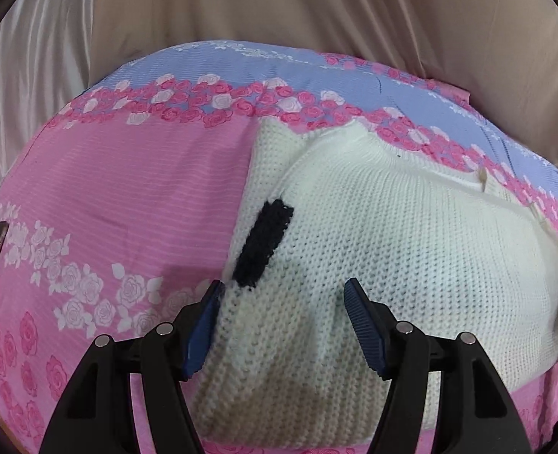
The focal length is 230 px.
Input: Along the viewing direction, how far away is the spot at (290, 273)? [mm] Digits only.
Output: 113
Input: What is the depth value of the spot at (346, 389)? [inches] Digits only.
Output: 3.4
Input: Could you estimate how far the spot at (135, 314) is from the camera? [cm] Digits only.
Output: 11.6
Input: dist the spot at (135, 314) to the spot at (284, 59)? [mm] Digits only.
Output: 424
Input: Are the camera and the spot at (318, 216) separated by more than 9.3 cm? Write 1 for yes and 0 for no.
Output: 1
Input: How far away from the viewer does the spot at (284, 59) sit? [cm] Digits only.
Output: 33.4
